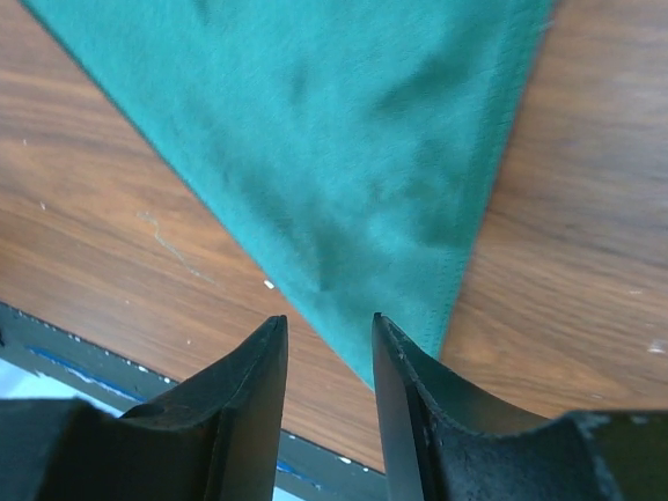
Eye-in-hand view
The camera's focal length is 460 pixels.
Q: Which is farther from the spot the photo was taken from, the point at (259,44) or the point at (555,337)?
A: point at (555,337)
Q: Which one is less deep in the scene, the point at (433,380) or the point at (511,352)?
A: point at (433,380)
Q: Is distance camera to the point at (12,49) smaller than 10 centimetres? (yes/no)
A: no
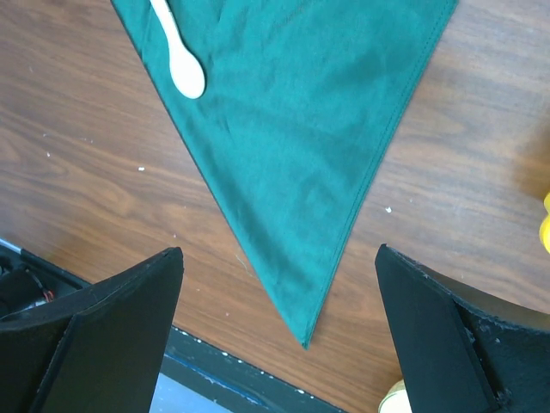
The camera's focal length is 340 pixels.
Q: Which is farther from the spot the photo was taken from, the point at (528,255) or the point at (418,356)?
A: point at (528,255)
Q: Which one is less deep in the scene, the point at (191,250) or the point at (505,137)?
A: point at (505,137)
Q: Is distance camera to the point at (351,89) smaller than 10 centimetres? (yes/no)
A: no
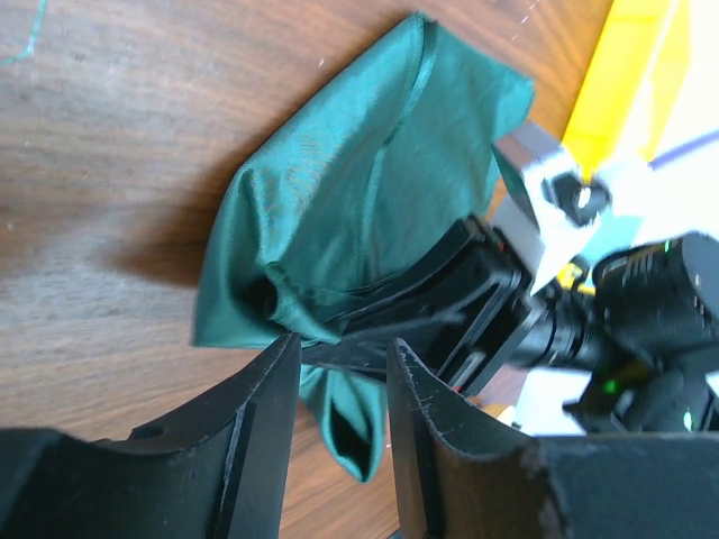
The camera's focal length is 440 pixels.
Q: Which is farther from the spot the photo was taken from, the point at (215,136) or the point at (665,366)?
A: point at (665,366)
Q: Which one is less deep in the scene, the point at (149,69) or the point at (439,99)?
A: point at (149,69)
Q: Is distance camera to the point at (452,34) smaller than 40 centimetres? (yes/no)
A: yes
